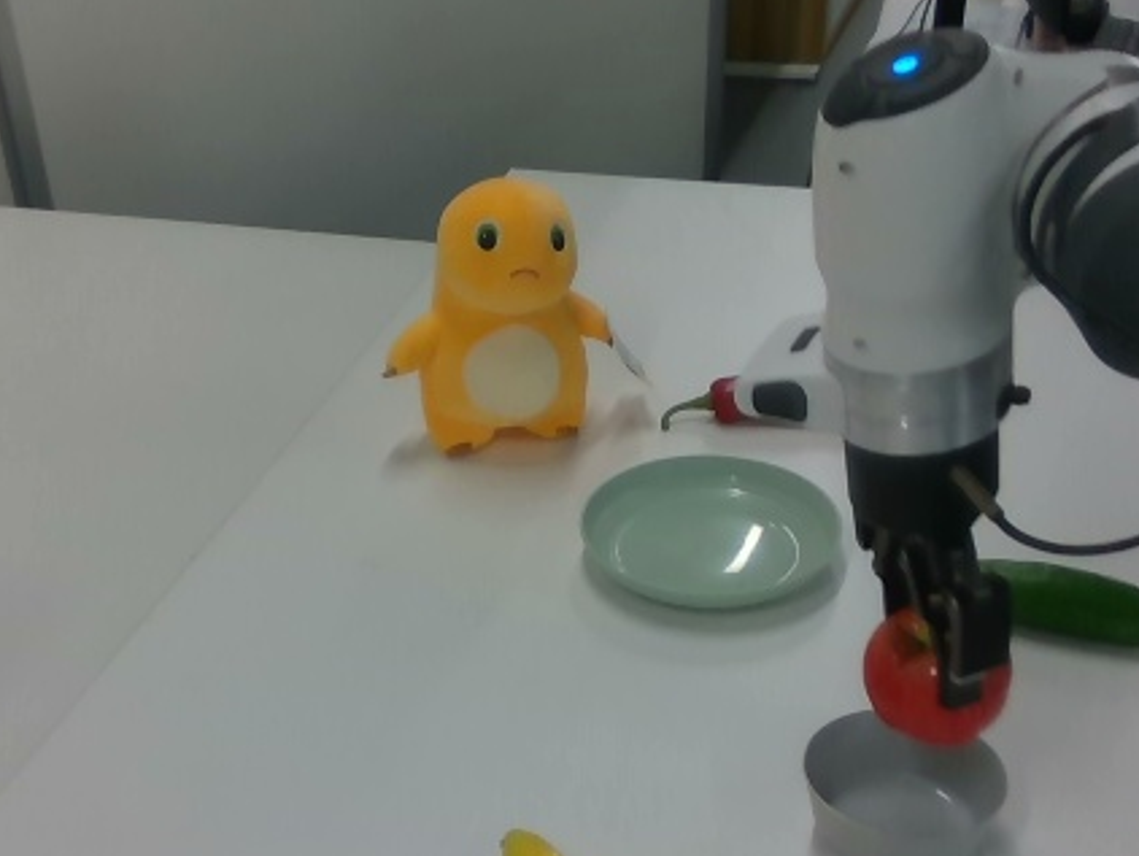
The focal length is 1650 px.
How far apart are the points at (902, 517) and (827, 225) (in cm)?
16.4
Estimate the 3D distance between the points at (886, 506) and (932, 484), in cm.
2.7
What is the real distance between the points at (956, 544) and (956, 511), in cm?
2.1
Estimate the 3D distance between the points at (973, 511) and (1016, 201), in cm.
16.0
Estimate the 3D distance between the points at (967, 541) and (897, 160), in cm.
22.0
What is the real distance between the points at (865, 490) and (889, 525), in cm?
2.2
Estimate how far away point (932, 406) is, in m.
0.77
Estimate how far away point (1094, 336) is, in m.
0.70
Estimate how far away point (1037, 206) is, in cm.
71.7
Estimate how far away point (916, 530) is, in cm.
82.9
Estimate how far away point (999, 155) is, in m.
0.71
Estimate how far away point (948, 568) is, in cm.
83.7
